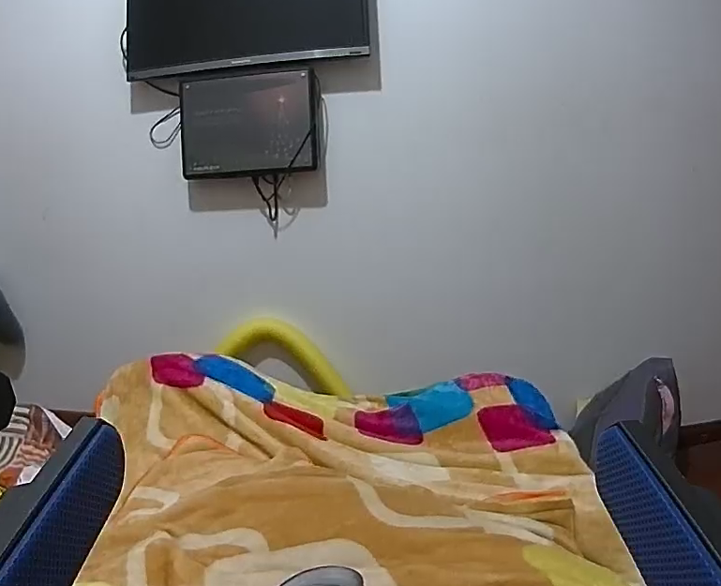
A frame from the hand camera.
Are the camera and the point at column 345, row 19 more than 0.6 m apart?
yep
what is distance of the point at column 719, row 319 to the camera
approx. 1.64 m
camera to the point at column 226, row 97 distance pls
approx. 1.51 m
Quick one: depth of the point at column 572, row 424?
approx. 1.72 m
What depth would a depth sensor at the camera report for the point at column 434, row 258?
approx. 1.64 m
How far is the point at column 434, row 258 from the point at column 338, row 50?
approx. 0.64 m
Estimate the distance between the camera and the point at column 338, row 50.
approx. 1.48 m
